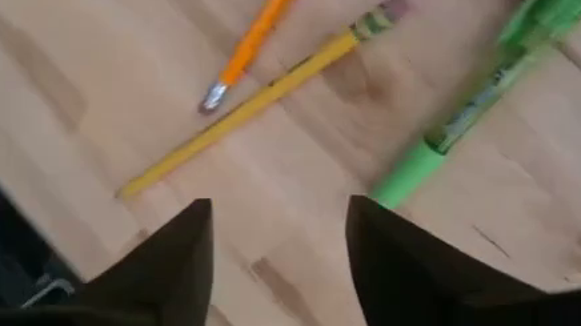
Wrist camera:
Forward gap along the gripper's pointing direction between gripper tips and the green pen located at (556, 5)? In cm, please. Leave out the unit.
3.2
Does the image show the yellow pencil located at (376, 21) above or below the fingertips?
above
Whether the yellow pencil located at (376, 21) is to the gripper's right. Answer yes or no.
yes
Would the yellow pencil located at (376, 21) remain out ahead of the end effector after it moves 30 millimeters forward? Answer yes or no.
yes
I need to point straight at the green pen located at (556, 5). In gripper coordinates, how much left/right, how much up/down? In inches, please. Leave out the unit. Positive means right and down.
+3.2, -1.9
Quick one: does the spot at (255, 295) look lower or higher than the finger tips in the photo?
lower
